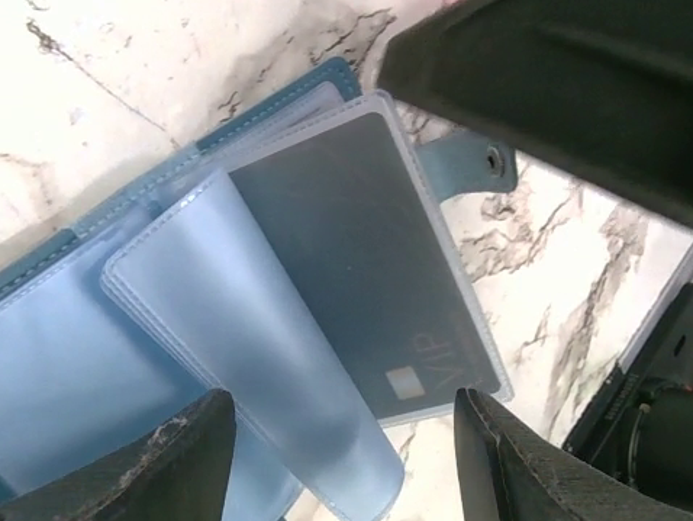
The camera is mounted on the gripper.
Question: If a divider is placed between the pale blue sleeve leaf at (x=250, y=331) and the dark grey credit card at (x=366, y=245), on which side of it in the image does the dark grey credit card at (x=366, y=245) end up, right or left?
Answer: Right.

Question: Reading the picture like a line of English text, which of the dark grey credit card at (x=366, y=245) or the pale blue sleeve leaf at (x=250, y=331) would you reach last?
Answer: The dark grey credit card.

